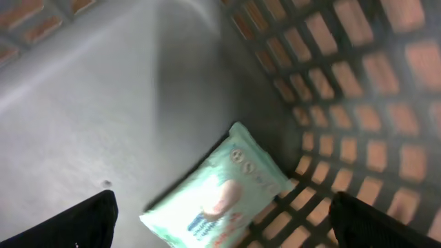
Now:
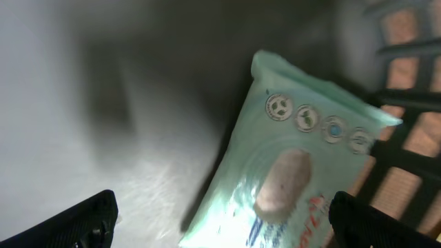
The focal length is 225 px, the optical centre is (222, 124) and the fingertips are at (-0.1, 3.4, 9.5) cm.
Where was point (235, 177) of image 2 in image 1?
[197, 185]
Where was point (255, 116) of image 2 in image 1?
[223, 154]
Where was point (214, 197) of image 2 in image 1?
[179, 192]
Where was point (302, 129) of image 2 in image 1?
[244, 171]
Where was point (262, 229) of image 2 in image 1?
[200, 223]
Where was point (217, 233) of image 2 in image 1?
[170, 216]
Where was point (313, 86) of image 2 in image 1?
[257, 151]
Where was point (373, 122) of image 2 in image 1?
[280, 184]
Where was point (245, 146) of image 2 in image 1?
[211, 168]
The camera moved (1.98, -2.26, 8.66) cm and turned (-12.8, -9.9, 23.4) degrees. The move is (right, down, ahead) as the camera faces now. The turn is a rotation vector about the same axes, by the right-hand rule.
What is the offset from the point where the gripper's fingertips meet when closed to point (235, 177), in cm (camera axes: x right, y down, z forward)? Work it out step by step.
In image 1: (197, 185)
Lens distortion: small
With the camera's turn undone = (197, 185) rotated by (12.8, 9.9, -23.4) degrees = (251, 132)
Disparity in y = 132 − 177 = -45 px
Pixels from centre = 132 − 124 = 8 px
Depth = (focal length × move down − pixels from centre × move ahead) ÷ disparity = (225 × (-2.26) − 8 × 8.66) ÷ (-45) = (-508.5 − 69.28) ÷ (-45) = -577.78 ÷ (-45) = 12.8 cm
Right of the camera = (x − centre x) × depth ÷ focal length = (235 − 222) × 12.8 ÷ 225 = 0.7 cm
Down from the camera = (y − centre y) × depth ÷ focal length = (177 − 124) × 12.8 ÷ 225 = 3.0 cm
From the fingertips = (right, down, depth) − fingertips = (0.7, 3.0, 12.8) − (-0.1, 3.4, 9.5) = (0.8, -0.4, 3.3) cm
Would closing now pinch that exact spot? no
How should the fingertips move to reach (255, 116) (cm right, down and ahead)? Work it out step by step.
In image 1: (223, 154)
Lens distortion: small
With the camera's turn undone = (223, 154) rotated by (12.8, 9.9, -23.4) degrees = (263, 94)
Disparity in y = 94 − 116 = -22 px
Pixels from centre = 94 − 124 = -30 px
Depth = (focal length × move down − pixels from centre × move ahead) ÷ disparity = (225 × (-2.26) − (-30) × 8.66) ÷ (-22) = (-508.5 − (-259.8)) ÷ (-22) = -248.7 ÷ (-22) = 11.3 cm
Right of the camera = (x − centre x) × depth ÷ focal length = (255 − 222) × 11.3 ÷ 225 = 1.7 cm
Down from the camera = (y − centre y) × depth ÷ focal length = (116 − 124) × 11.3 ÷ 225 = -0.4 cm
From the fingertips = (right, down, depth) − fingertips = (1.7, -0.4, 11.3) − (-0.1, 3.4, 9.5) = (1.8, -3.8, 1.8) cm
Would closing now pinch that exact spot? no
